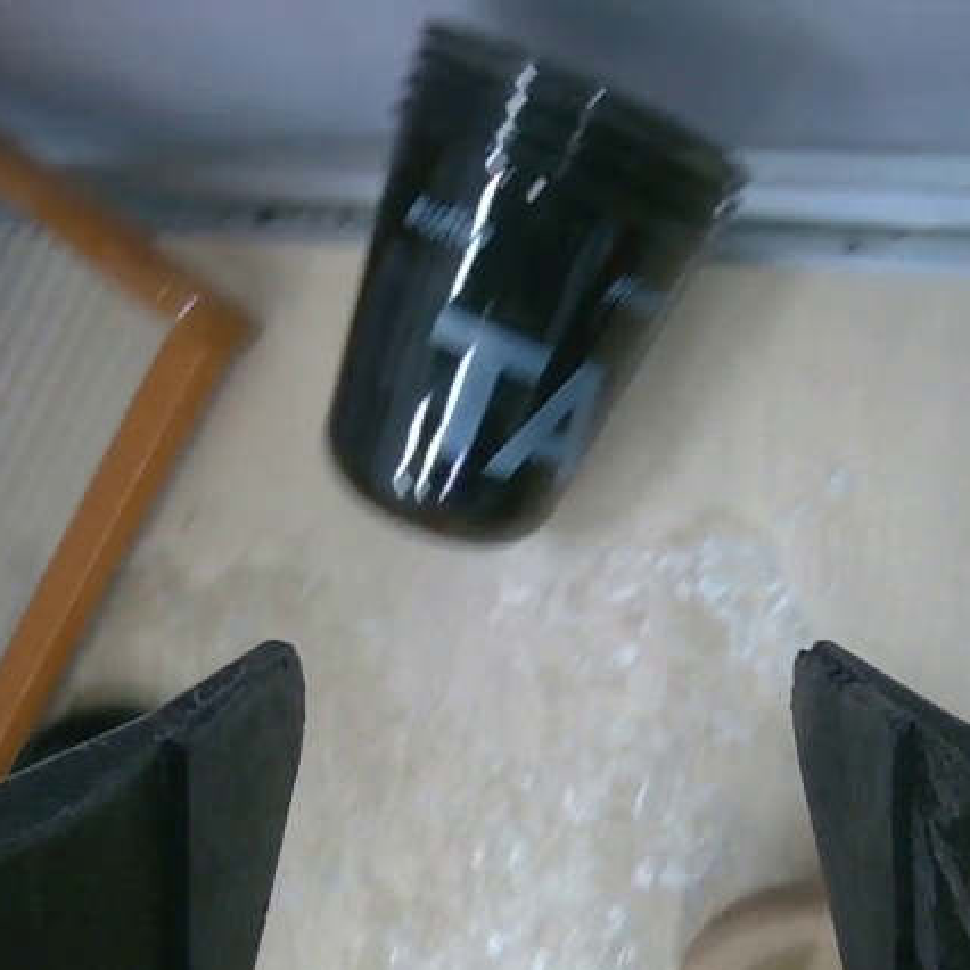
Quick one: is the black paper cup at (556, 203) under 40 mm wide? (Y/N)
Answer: N
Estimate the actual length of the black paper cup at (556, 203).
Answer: 108 mm
